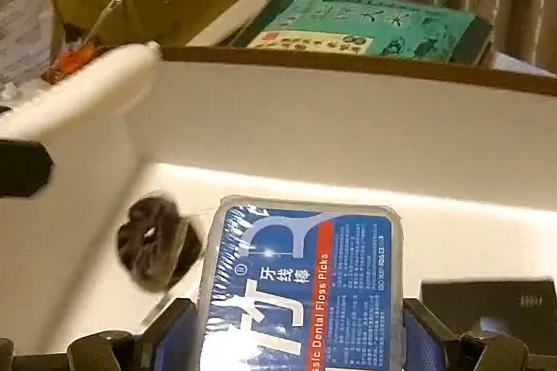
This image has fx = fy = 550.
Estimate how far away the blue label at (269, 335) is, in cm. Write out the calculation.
Physical size ≈ 4.1 cm
Edges: (204, 331), (392, 345)
Size in the image = √((392 - 204)² + (345 - 331)²) = 189 px
Distance = focal length · physical size / size in the image = 550 · 4.1 / 189 = 11.9 cm
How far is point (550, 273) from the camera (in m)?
0.329
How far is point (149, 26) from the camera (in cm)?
106.0
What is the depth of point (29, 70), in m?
0.958
